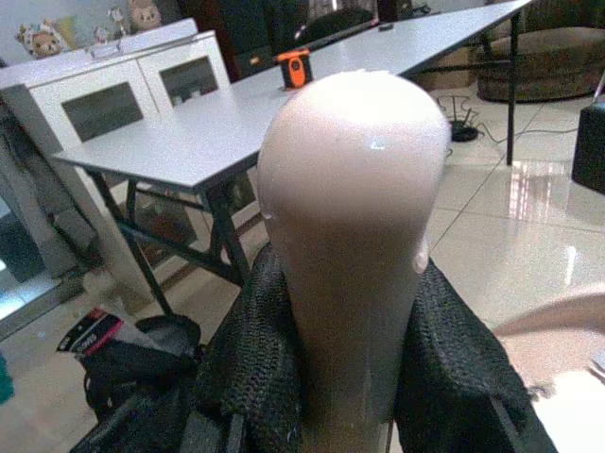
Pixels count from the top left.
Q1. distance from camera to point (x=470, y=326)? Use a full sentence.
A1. The camera is separated from point (x=470, y=326) by 63 millimetres.

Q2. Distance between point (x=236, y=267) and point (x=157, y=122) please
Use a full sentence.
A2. Taking depth into account, point (x=236, y=267) and point (x=157, y=122) are 555 millimetres apart.

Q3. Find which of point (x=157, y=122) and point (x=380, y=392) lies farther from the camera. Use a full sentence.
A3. Of point (x=157, y=122) and point (x=380, y=392), the one farther from the camera is point (x=157, y=122).

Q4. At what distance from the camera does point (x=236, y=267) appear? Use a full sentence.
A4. The estimated depth of point (x=236, y=267) from the camera is 693 millimetres.

